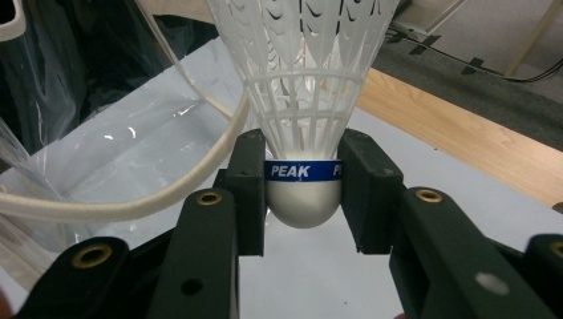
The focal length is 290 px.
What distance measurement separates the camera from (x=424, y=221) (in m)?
0.063

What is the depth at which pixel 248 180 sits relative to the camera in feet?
0.249

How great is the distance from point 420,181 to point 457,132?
0.114 meters

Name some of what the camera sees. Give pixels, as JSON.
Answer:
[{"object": "white plastic shuttlecock", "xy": [306, 116]}]

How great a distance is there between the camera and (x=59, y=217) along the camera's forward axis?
103 millimetres

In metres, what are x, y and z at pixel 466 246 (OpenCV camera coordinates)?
(0.036, 0.017, 0.056)

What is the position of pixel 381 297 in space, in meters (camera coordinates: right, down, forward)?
(0.091, 0.124, 0.259)

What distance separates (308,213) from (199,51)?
48.2 centimetres

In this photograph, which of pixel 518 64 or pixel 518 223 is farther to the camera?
pixel 518 64

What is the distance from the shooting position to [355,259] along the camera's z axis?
0.917 ft

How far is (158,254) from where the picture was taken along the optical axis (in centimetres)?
6.9

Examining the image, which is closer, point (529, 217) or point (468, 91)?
point (529, 217)

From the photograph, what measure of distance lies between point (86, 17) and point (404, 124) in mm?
388

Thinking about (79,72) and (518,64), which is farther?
(518,64)

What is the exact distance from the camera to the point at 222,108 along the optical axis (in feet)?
1.329

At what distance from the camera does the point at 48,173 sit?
1.247 ft

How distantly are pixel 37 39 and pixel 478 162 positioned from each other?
0.483 meters

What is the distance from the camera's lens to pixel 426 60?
143.1 centimetres
